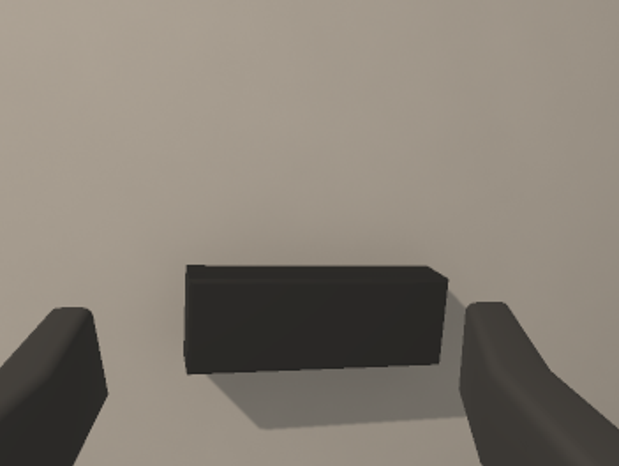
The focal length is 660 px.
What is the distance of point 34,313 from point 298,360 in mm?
76

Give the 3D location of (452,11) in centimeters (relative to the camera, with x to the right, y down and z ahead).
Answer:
(4.3, -6.7, 20.1)

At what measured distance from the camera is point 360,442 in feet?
0.733

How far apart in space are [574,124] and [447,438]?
116 mm

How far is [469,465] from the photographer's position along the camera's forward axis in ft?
0.774

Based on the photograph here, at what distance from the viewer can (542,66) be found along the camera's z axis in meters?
0.212

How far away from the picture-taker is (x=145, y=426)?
204 millimetres

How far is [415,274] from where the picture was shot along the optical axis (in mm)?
203

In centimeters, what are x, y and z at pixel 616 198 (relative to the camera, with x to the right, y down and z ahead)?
(10.7, -1.2, 22.8)

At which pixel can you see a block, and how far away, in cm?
[311,316], 19.1 cm

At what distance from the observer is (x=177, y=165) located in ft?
0.627

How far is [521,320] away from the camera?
0.751 feet

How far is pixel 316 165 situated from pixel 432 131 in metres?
0.039

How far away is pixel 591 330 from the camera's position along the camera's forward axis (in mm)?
237
